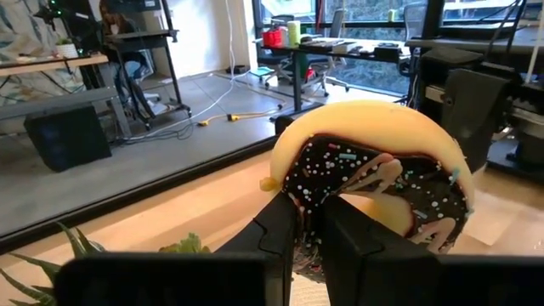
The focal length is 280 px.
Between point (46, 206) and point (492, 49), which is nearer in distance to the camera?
point (492, 49)

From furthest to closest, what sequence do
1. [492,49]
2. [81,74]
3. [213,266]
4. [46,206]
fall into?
[81,74]
[46,206]
[492,49]
[213,266]

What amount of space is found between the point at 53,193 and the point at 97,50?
151.0 cm

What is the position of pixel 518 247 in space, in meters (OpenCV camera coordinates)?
(0.290, 0.108, 0.323)

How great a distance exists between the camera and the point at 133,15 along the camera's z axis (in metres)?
3.055

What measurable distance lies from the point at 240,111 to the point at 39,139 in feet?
7.554

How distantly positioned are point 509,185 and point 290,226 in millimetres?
513

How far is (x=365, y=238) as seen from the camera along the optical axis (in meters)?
0.067

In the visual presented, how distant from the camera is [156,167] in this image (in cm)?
261.9

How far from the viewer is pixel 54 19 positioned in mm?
2711

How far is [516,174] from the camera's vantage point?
1.455ft

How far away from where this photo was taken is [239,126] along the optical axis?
3.536 metres

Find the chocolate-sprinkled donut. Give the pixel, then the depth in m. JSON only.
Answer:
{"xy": [373, 170], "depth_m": 0.080}

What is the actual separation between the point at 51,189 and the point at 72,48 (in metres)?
1.289

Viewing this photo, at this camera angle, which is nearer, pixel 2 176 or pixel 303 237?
pixel 303 237

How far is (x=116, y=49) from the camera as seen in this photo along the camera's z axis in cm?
291.9

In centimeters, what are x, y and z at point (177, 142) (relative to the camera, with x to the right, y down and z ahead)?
(-111.3, -15.9, 314.8)

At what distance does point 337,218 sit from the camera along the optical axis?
7.9 cm
